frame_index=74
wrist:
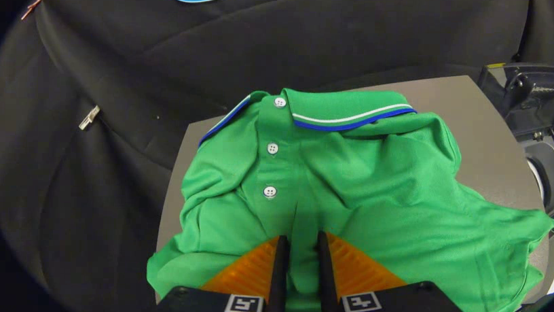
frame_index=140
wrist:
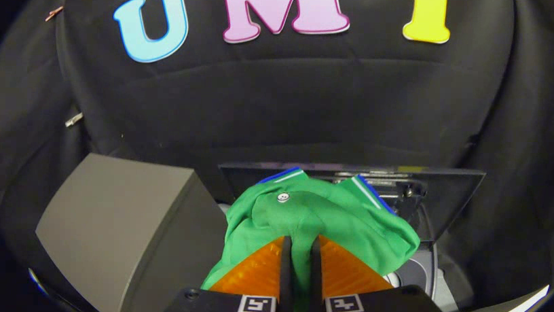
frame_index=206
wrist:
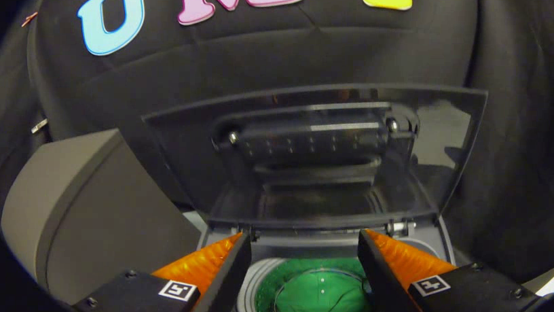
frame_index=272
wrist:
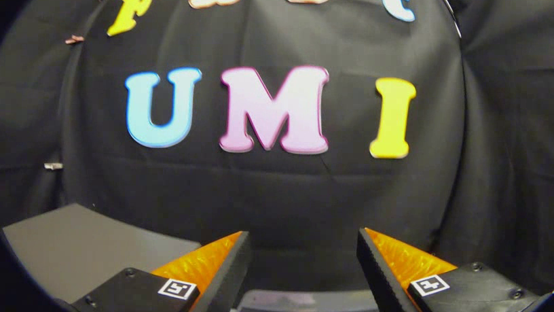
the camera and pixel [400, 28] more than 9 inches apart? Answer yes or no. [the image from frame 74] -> yes
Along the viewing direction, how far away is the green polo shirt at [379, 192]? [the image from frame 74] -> about 5.5 inches
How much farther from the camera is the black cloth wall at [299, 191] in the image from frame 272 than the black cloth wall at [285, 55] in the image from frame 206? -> 7.0 inches
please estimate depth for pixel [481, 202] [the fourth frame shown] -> about 21.1 inches
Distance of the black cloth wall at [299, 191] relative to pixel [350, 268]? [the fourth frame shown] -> about 17.3 inches
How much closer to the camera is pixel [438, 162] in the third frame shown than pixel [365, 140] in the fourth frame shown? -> 19.5 inches
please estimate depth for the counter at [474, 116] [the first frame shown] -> about 6.9 inches
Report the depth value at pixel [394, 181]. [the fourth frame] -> about 27.5 inches
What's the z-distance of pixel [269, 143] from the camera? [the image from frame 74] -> about 7.4 inches
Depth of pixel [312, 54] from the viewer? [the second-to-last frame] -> about 21.2 inches
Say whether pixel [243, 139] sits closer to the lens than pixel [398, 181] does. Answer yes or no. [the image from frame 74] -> no
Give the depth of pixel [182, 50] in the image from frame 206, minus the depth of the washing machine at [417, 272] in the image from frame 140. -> 9.3 inches
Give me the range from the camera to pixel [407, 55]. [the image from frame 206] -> about 19.8 inches
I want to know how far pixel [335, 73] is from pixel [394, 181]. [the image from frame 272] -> about 18.6 inches
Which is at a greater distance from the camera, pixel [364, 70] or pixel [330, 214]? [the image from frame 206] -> pixel [364, 70]
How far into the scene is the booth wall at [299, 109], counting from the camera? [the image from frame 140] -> about 27.3 inches
